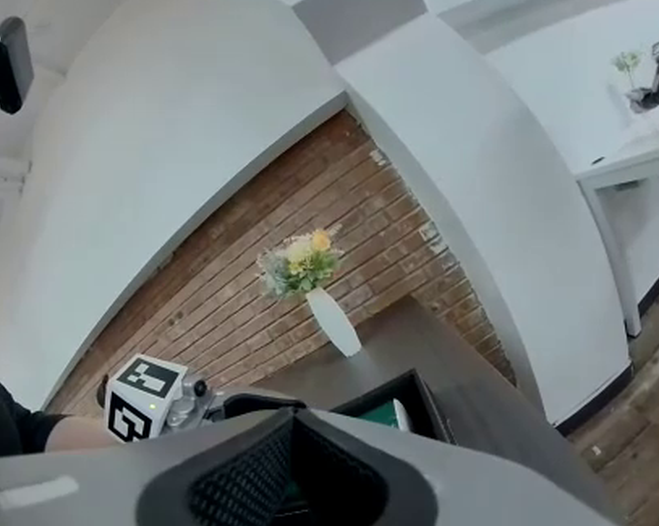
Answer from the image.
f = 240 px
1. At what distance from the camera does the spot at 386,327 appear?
67.2 cm
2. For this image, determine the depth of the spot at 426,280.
83.0 cm
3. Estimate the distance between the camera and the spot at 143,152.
78.6 cm
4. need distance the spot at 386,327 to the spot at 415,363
25.3 cm
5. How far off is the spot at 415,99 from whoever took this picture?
62.8 cm
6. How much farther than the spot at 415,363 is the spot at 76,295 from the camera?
44.8 cm
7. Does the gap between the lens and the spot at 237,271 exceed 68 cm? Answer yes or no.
Yes
